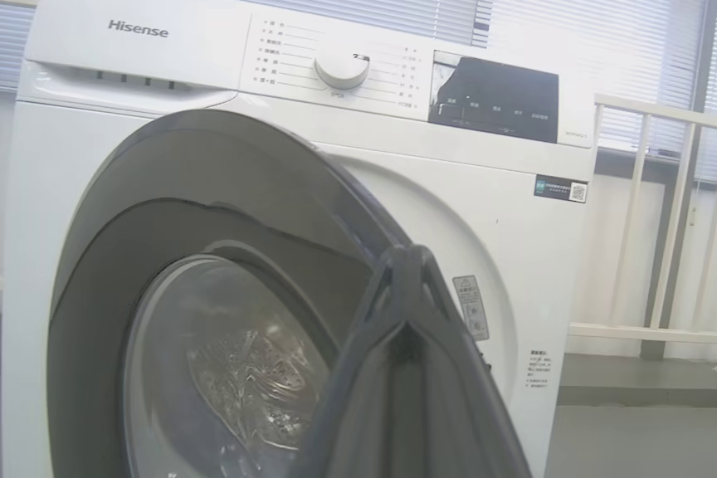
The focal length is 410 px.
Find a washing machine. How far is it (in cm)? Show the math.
Pixel: (357, 113)
Edge pixels: (7, 228), (568, 307)
Apparent size = √((568 − 7)² + (307 − 228)²) = 567 px
Actual size ≈ 55.1 cm
Depth = focal length × actual size ÷ apparent size = 410 × 55.1 ÷ 567 = 39.8 cm
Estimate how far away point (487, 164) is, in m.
0.44
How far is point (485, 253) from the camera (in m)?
0.44
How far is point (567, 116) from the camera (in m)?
0.46
